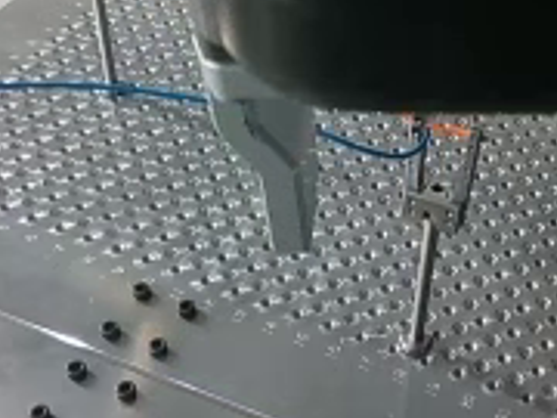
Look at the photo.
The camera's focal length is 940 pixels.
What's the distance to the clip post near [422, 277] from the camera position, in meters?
Estimated at 0.491 meters.

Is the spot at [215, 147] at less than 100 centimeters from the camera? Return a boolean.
True

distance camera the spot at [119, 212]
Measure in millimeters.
The depth is 613 millimeters.

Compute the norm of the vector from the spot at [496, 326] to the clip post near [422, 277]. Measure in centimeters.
8.2 centimeters

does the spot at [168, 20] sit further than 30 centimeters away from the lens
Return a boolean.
True

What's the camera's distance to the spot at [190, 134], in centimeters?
The spot at [190, 134] sits about 66.7 centimeters away.

